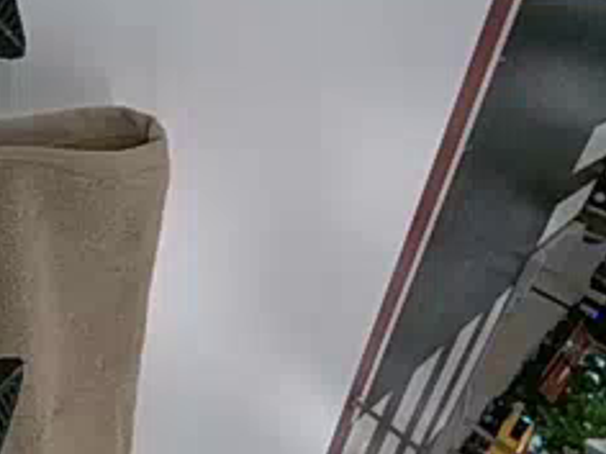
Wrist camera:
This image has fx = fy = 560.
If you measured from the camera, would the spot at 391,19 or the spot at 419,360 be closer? spot at 391,19
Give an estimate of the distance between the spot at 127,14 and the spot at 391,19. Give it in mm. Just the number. 244
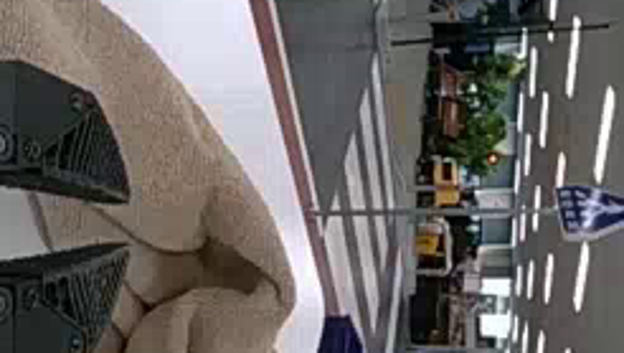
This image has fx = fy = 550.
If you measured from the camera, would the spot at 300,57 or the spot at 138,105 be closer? spot at 138,105
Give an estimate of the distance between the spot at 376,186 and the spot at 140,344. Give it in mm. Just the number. 5950
